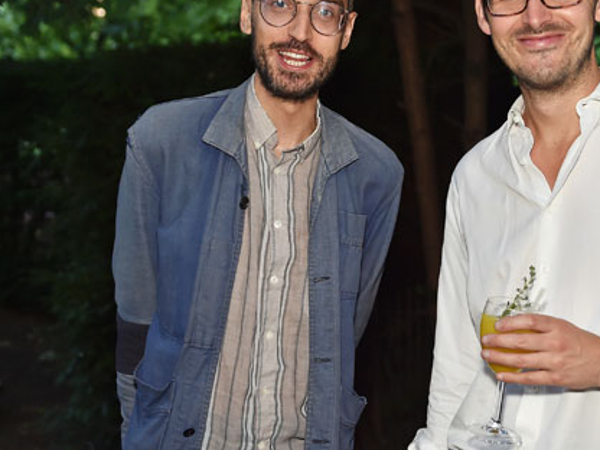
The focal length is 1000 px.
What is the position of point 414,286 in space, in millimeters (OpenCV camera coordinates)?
(743, 398, 6481)

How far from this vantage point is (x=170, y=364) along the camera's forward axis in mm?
2867

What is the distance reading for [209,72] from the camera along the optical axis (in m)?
5.66

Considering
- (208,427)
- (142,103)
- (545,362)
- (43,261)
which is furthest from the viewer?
(43,261)

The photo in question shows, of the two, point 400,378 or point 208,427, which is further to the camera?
point 400,378

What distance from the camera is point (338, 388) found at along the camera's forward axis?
289cm

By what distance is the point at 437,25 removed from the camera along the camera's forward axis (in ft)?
23.6

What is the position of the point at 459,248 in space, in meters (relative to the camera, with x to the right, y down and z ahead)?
(0.41, 0.06, 2.59)

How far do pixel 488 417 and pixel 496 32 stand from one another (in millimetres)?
922

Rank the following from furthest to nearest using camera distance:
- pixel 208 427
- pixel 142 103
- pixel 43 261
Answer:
1. pixel 43 261
2. pixel 142 103
3. pixel 208 427

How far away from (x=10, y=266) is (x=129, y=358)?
28.7 ft

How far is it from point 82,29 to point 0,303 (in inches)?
291

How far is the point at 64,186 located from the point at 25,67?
5576 millimetres

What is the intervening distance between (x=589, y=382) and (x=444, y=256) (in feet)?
2.43

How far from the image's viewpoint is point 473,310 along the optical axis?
2.47m

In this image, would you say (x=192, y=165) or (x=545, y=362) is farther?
(x=192, y=165)

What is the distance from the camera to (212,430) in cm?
286

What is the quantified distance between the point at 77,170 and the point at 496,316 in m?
4.04

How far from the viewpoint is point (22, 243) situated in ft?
37.5

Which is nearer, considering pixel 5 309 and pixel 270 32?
pixel 270 32

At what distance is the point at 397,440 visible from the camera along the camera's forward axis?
5641 mm

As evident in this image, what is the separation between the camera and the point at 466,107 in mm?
5812

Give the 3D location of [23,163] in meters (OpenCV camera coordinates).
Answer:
(-3.00, -0.67, 11.18)
